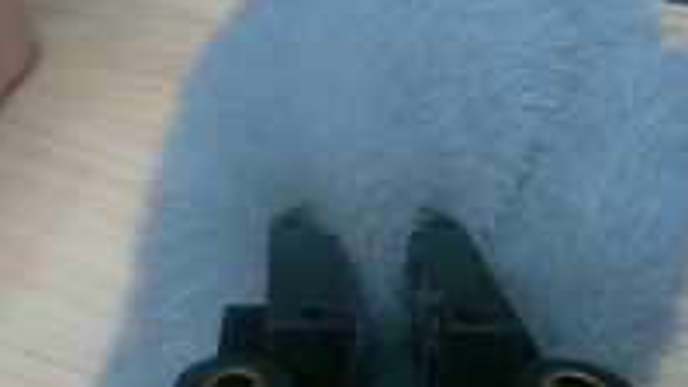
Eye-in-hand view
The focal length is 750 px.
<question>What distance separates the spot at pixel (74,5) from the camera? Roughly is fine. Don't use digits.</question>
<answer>thirty-seven centimetres</answer>
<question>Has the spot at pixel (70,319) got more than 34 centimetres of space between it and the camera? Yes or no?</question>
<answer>no</answer>
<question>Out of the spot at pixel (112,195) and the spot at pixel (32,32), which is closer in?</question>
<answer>the spot at pixel (112,195)</answer>
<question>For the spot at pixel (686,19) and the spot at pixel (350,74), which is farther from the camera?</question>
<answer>the spot at pixel (686,19)</answer>
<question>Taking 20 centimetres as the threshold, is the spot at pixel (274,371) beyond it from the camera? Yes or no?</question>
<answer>no</answer>
